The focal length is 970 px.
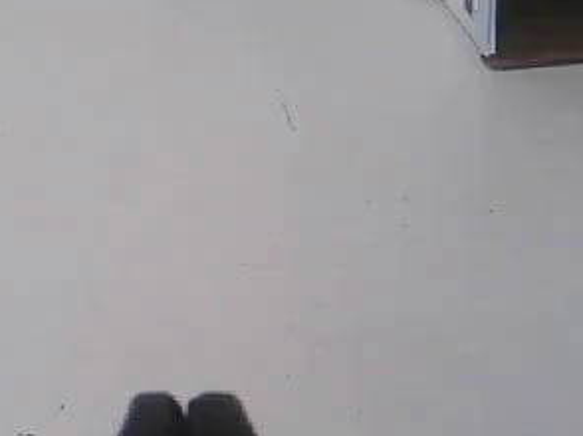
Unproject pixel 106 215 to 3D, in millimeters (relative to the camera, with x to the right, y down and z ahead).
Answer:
(-81, -1, 420)

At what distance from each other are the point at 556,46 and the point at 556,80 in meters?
0.022

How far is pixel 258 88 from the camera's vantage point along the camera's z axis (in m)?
0.511

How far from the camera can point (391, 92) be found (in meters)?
0.503

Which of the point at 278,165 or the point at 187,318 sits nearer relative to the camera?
the point at 187,318

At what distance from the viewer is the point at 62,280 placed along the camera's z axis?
1.261 ft

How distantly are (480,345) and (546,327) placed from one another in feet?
0.084

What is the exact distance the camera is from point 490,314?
1.204ft

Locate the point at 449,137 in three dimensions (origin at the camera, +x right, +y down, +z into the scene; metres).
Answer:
(0.072, -0.037, 0.467)

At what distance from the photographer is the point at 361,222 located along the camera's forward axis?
41.3 cm

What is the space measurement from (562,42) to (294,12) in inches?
6.00

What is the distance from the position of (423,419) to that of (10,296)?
6.47 inches

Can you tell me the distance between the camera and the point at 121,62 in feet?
1.775

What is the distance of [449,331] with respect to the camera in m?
0.359

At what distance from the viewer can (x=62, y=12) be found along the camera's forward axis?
23.73 inches

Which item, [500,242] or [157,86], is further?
[157,86]

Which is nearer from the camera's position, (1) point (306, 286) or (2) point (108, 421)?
(2) point (108, 421)

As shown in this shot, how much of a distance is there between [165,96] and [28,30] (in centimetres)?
13.1

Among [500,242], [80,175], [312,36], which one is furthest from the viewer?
[312,36]

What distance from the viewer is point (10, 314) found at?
1.208ft

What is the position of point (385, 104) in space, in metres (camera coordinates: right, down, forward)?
(0.046, -0.057, 0.494)

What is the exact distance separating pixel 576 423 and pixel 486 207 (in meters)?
0.118

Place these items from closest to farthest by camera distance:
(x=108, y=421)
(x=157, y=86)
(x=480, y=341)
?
(x=108, y=421) → (x=480, y=341) → (x=157, y=86)
